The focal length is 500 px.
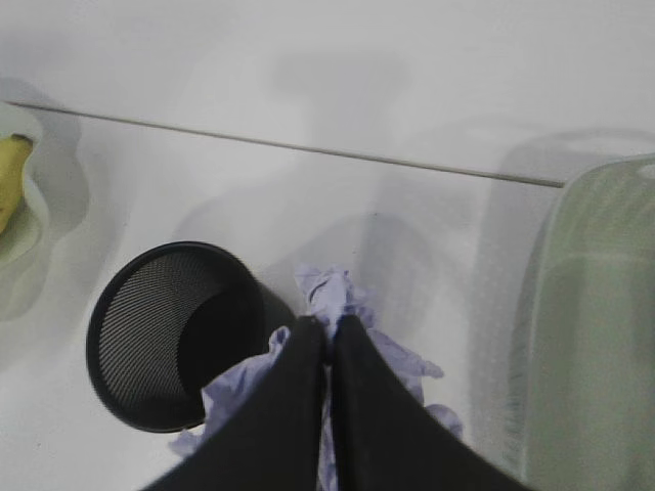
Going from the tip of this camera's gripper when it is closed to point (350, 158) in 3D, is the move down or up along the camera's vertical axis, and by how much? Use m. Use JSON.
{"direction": "up", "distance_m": 0.073}

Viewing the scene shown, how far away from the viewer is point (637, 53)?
13.49 inches

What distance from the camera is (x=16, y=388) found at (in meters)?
0.338

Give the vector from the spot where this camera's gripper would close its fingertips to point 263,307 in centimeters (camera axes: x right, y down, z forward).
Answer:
(-3.0, 1.3, 11.5)

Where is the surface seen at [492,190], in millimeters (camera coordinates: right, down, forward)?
(107, -23, 329)

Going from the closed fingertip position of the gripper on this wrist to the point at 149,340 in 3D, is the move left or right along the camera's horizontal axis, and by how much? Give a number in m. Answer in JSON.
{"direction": "left", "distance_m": 0.098}

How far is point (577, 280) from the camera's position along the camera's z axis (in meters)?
0.294

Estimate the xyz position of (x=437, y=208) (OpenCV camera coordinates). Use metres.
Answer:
(0.071, -0.012, 0.331)

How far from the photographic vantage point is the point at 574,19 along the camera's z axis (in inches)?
14.11

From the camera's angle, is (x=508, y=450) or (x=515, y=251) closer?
(x=508, y=450)

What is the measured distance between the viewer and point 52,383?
13.19 inches

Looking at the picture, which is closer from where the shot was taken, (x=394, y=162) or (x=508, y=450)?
(x=508, y=450)

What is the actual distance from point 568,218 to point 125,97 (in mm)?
331

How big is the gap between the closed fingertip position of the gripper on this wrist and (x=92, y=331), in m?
0.158

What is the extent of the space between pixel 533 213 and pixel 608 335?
8.3 centimetres

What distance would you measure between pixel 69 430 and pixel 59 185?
176 millimetres

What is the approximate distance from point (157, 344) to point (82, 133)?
200 mm

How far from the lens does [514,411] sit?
0.935 feet

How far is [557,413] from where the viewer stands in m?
0.276

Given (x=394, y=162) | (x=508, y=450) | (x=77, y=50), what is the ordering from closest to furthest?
1. (x=508, y=450)
2. (x=394, y=162)
3. (x=77, y=50)

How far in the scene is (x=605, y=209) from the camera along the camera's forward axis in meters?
0.281

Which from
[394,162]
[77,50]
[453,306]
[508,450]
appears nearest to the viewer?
[508,450]

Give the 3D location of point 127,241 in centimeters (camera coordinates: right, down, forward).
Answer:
(-14.4, 1.1, 36.0)

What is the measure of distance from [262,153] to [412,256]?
132 millimetres

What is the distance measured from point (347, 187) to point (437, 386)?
0.140m

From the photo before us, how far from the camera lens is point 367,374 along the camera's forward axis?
8.9cm
